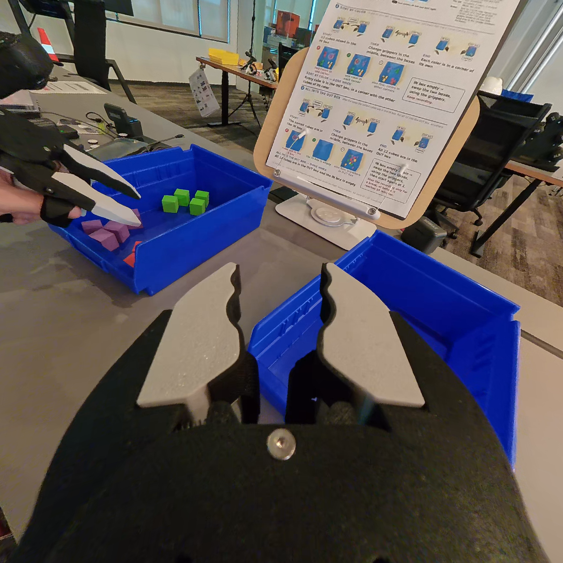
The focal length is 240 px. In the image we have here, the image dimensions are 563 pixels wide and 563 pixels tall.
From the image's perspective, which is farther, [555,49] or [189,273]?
[555,49]

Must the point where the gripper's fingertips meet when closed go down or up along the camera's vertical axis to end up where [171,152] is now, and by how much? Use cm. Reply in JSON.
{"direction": "up", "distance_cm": 24.5}

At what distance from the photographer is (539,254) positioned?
2299 mm

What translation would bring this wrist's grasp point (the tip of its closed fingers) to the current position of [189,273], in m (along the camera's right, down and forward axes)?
(-0.149, -0.005, 0.240)

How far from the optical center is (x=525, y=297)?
1.658 ft

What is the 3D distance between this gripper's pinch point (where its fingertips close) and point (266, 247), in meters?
0.328

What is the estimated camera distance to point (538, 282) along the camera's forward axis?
1943 millimetres

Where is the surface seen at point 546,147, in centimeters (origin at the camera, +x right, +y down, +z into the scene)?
(183.2, -93.0, 163.4)

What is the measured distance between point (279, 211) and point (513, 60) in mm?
6549

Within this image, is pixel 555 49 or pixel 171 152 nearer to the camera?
pixel 171 152

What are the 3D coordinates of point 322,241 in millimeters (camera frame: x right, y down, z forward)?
(90, -87, 516)

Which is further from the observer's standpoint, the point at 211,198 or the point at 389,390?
the point at 211,198

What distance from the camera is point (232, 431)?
52 mm

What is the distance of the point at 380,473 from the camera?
46 millimetres

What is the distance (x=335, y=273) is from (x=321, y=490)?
0.086m

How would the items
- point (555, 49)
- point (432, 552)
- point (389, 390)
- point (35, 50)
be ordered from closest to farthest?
point (432, 552) < point (389, 390) < point (35, 50) < point (555, 49)

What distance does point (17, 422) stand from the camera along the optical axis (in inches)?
8.65

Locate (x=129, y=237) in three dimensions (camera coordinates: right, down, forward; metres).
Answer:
(-0.268, -0.077, 0.415)

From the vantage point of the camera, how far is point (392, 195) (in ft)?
1.339

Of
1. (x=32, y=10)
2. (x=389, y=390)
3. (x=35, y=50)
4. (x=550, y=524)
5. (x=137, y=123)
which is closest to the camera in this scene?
(x=389, y=390)

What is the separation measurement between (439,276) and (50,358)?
1.674 feet

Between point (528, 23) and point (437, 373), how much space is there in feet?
22.627

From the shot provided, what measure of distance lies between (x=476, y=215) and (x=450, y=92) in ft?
10.114

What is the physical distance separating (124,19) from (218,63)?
8.167 feet

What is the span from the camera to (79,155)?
28.9 centimetres

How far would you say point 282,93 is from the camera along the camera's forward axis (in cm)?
44.9

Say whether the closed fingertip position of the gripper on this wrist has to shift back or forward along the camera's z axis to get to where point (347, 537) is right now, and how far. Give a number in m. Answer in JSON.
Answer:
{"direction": "back", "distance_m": 0.106}
